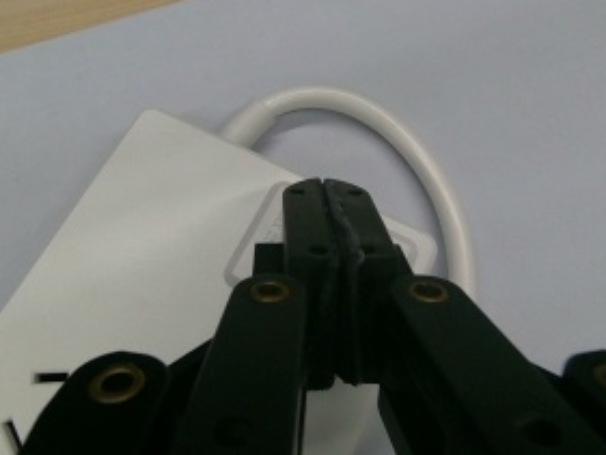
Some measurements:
Input: What's the distance from my viewpoint to the power strip at pixel (126, 251)? A rough figure will do.
Output: 11 cm
Input: Estimate the camera's range to the spot at pixel (89, 65). A rough figure will do.
Output: 16 cm
Input: What distance is the spot at pixel (249, 313) from the camera at? A rough figure will do.
Output: 7 cm
Input: From where this photo was taken, how far away is the spot at pixel (553, 48)? A rough figure will do.
Output: 16 cm
Input: The spot at pixel (115, 371) is it farther from camera than the spot at pixel (80, 102)? (Y/N)
Output: N
